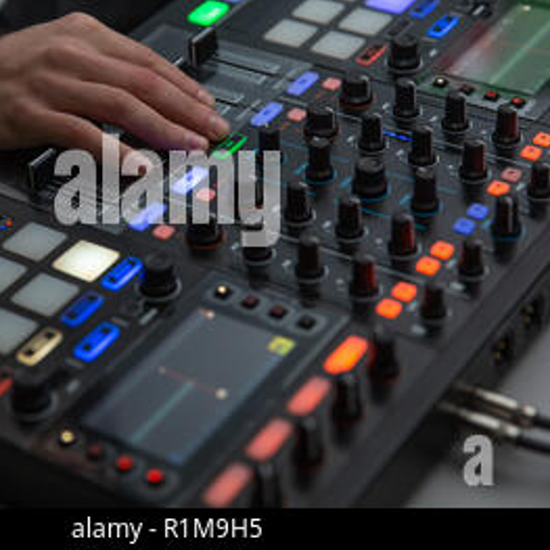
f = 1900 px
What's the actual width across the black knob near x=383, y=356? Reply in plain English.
The breadth of the black knob near x=383, y=356 is about 1.2 cm.
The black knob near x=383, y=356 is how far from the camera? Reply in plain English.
The range from the camera to the black knob near x=383, y=356 is 85.0 cm.
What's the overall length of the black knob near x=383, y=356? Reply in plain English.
Based on the photo, the length of the black knob near x=383, y=356 is estimated at 2.4 cm.
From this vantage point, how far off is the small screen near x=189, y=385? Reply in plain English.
From the lens, the small screen near x=189, y=385 is about 86.0 cm away.
